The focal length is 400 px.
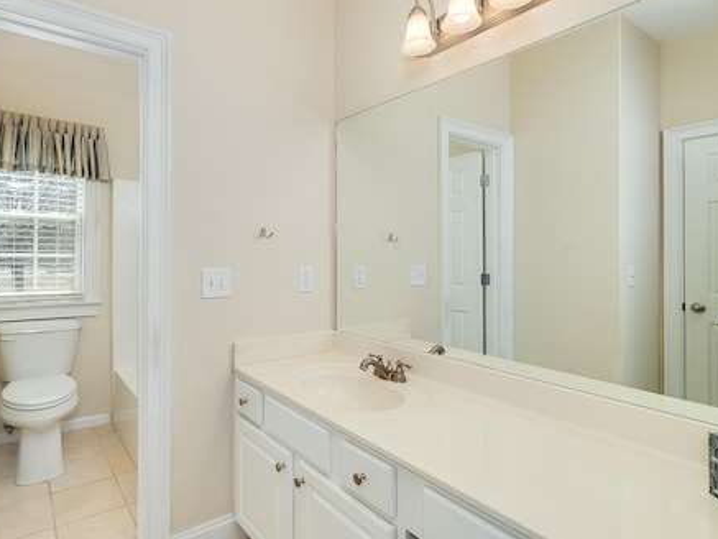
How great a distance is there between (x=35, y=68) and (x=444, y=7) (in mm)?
2357

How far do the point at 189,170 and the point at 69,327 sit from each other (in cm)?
182

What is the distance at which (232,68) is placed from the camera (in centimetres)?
166

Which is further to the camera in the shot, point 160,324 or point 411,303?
point 411,303

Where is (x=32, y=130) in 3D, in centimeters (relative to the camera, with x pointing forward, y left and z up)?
(237, 223, 94)

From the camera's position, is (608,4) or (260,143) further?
(260,143)

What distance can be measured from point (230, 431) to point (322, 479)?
0.65 metres

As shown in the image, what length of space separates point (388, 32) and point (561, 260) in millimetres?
1208

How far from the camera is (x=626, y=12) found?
122 cm

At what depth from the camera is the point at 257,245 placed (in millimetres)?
1760

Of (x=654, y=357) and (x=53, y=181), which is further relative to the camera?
(x=53, y=181)

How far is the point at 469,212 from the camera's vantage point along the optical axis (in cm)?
165

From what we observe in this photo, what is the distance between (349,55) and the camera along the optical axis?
6.51ft

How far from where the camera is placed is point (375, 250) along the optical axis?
201 centimetres

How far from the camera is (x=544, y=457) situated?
3.49ft

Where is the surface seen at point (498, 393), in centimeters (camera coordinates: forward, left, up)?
(145, -44, -41)

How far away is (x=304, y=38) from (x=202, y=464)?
2.01m

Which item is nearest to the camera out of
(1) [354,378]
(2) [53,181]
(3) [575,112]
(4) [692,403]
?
(4) [692,403]

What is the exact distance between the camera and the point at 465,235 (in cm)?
166

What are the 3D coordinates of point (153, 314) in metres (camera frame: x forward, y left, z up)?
(1.47, 0.81, -0.18)

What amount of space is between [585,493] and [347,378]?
94cm

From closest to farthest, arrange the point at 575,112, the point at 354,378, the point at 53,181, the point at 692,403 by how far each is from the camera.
1. the point at 692,403
2. the point at 575,112
3. the point at 354,378
4. the point at 53,181

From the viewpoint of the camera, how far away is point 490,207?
5.23 feet
